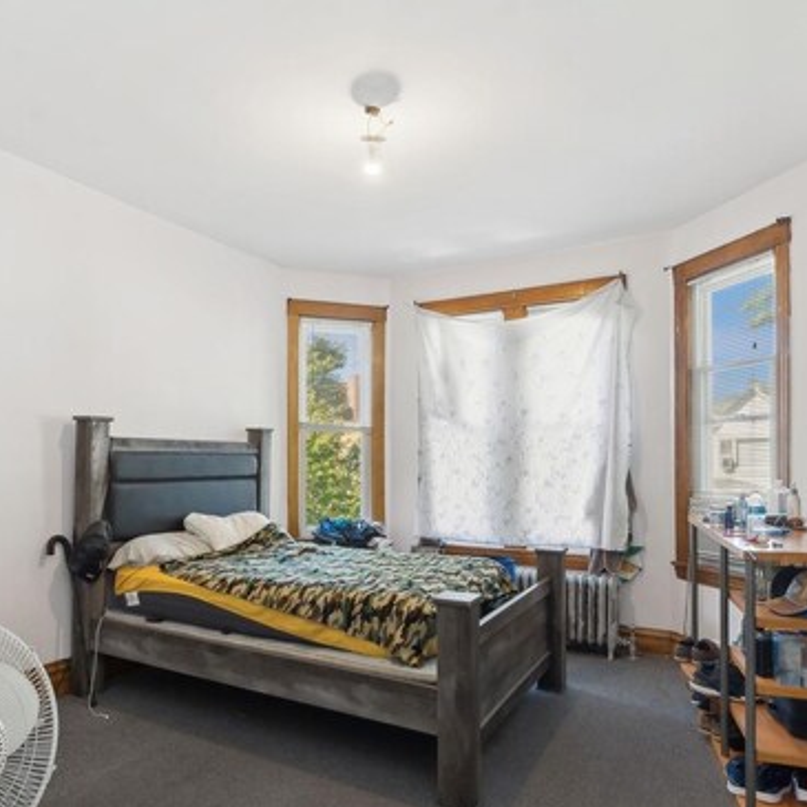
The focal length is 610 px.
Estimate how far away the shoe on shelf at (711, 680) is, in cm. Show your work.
Edges: (688, 680), (745, 681)
Real span: about 25.7 cm
Apparent span = sqrt((745 - 688)^2 + (681 - 680)^2) = 57 px
Distance from the camera = focal length * real span / apparent span = 610 * 25.7 / 57 = 275.0 cm
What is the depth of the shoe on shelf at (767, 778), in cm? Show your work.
Edges: (724, 772), (791, 790)
Real span: about 25.1 cm
Apparent span = sqrt((791 - 724)^2 + (790 - 772)^2) = 69 px
Distance from the camera = focal length * real span / apparent span = 610 * 25.1 / 69 = 221.9 cm
